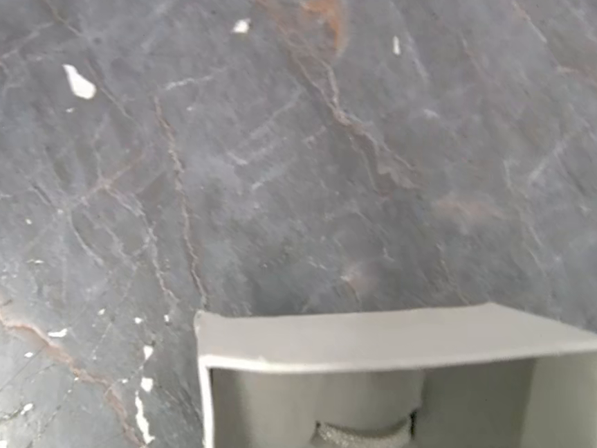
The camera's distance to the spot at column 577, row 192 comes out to 18.6cm.
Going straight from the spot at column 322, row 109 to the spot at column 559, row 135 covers 8.7cm.
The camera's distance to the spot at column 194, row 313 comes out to 14.0cm.
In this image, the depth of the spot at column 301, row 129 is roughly 15.6cm.
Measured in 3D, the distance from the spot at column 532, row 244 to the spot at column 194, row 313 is 11.9cm.
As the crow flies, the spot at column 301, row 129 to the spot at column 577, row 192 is 10.2cm.
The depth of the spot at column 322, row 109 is 15.9cm.
